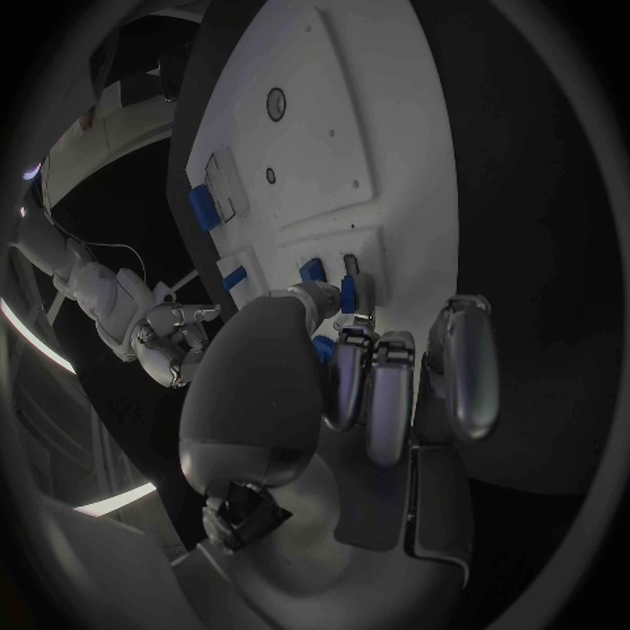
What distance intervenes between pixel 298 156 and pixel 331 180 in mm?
32

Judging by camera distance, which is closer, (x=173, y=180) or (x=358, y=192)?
(x=358, y=192)

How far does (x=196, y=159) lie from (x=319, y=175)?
10.37 inches

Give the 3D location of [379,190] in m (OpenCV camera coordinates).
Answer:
(0.040, -0.065, 0.101)

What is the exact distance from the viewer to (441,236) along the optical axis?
0.090 metres

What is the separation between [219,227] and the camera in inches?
10.50

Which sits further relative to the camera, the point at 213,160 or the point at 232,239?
the point at 232,239

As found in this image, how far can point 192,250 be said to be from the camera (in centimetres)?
47.2

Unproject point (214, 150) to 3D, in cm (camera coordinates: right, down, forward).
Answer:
(-13.9, -17.9, 17.7)

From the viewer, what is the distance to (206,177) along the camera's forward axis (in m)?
0.190

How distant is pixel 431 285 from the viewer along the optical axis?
11.0 centimetres

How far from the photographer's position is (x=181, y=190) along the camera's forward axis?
1.086 ft

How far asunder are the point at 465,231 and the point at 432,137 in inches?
1.95

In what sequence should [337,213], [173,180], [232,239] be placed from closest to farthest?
[337,213] → [232,239] → [173,180]

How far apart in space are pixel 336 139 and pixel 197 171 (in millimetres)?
281

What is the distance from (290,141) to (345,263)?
8.8 centimetres

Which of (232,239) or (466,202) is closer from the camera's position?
(466,202)

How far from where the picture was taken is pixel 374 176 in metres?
0.098

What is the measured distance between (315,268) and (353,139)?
0.284 feet

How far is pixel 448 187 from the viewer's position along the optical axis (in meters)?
0.074

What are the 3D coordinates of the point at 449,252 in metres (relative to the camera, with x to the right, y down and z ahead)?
(0.083, -0.032, 0.091)

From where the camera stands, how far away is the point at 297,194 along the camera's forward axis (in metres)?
0.133

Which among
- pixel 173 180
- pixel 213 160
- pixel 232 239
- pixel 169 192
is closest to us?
pixel 213 160
